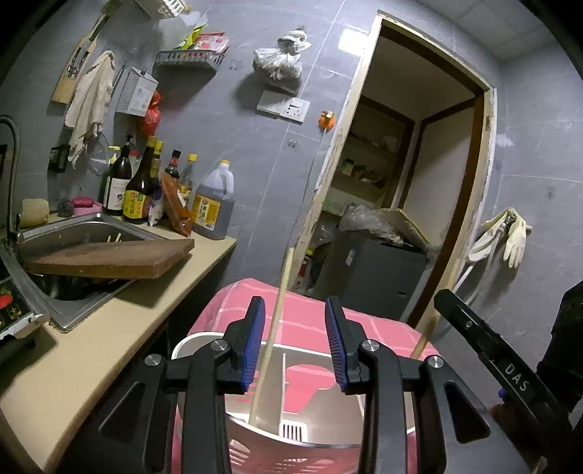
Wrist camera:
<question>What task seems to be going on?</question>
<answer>The gripper seems to be handling a thin stick at a white rack or basket.</answer>
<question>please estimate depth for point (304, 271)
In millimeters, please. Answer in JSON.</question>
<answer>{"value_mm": 1802}</answer>
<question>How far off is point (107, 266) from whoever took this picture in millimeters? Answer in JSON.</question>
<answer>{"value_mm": 239}</answer>
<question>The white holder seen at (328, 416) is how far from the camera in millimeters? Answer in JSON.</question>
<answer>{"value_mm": 160}</answer>
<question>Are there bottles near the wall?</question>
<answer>Yes, several bottles stand on the counter near the wall.</answer>
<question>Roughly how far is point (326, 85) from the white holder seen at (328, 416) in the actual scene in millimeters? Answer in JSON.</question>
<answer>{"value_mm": 895}</answer>
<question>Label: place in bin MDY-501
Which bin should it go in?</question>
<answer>It should go in bin MDY-501.</answer>
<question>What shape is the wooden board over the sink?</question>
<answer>Flat and roughly rectangular</answer>
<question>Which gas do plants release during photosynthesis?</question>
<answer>Oxygen</answer>
